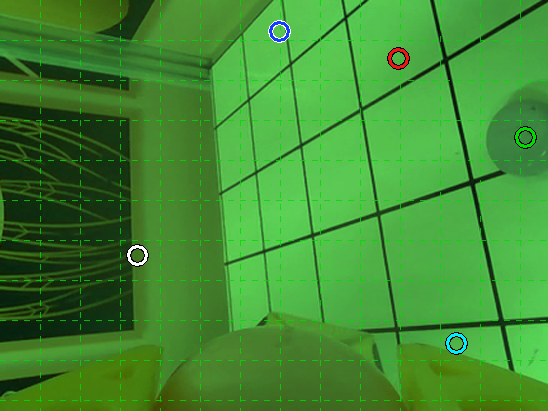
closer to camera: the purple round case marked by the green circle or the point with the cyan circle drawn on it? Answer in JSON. {"estimate": "purple round case marked by the green circle"}
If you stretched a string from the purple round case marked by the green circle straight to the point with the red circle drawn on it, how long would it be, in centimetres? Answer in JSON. {"estimate_cm": 15}
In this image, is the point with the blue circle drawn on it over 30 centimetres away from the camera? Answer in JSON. {"estimate": true}
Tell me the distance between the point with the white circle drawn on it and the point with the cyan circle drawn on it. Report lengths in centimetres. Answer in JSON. {"estimate_cm": 47}
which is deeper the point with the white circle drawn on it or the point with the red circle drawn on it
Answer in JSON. {"estimate": "point with the white circle drawn on it"}
